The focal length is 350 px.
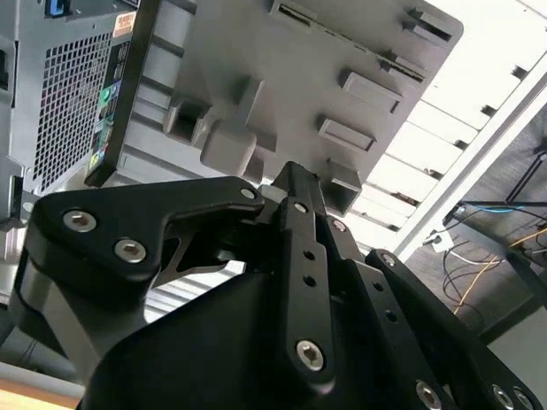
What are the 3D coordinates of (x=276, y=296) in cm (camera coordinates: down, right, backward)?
(2.1, 0.1, -8.0)

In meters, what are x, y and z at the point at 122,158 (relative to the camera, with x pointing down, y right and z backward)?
(-0.050, -0.165, -0.381)

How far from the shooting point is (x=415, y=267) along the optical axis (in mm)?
1502

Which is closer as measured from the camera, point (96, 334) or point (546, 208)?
point (96, 334)

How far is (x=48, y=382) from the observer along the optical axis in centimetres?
83.8

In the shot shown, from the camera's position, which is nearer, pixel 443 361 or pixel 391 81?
pixel 443 361

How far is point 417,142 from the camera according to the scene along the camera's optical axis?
359 mm

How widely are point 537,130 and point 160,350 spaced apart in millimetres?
1457

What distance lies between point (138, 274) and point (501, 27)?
0.362 m

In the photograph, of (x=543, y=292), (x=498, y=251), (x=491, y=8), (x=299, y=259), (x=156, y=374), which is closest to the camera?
(x=156, y=374)

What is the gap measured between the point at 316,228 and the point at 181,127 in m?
0.233

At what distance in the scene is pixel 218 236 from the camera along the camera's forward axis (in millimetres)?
111

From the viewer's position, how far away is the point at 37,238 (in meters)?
0.070

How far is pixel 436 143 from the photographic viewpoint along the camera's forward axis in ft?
1.178

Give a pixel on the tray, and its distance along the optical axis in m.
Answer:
[345, 44], 0.305 m

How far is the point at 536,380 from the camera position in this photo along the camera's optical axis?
141.2 cm

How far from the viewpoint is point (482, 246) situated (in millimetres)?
1362

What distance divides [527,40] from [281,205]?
12.42 inches
